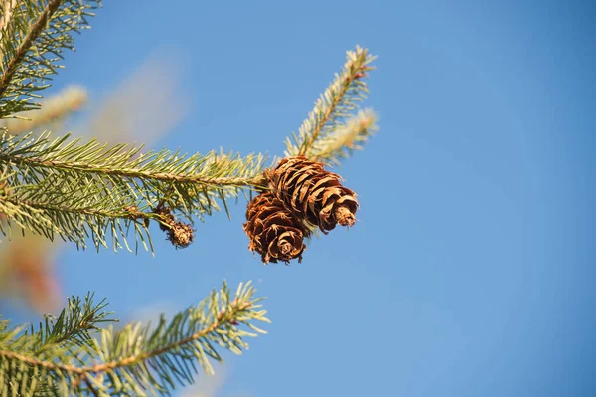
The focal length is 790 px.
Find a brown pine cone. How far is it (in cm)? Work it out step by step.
Pixel: (313, 193)
Edge pixels: (275, 167), (355, 221)
Apparent size = sqrt((355 - 275)**2 + (221 - 167)**2) = 97 px
Actual size ~ 6.0 cm
Depth = focal length * actual size / apparent size = 790 * 6.0 / 97 = 48.9 cm
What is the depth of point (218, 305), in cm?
39.5
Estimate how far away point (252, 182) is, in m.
0.528
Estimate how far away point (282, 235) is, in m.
0.493
